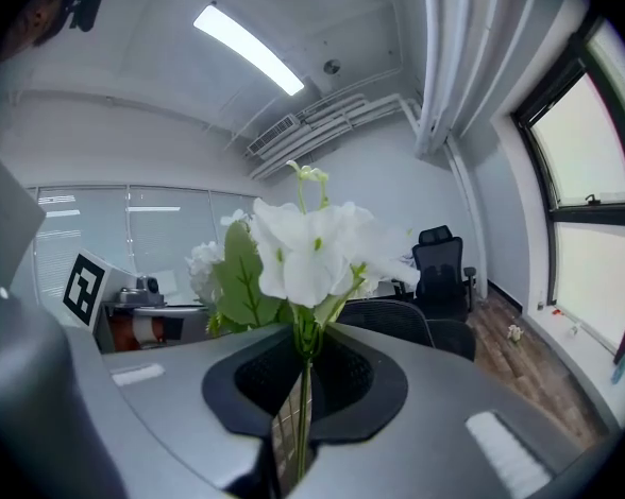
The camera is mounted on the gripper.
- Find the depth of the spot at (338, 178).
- 2.373 m.
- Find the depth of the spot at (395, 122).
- 1.800 m.
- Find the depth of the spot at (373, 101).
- 1.602 m.
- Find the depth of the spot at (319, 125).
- 1.903 m.
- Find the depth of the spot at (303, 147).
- 2.204 m.
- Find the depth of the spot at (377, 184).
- 2.098 m.
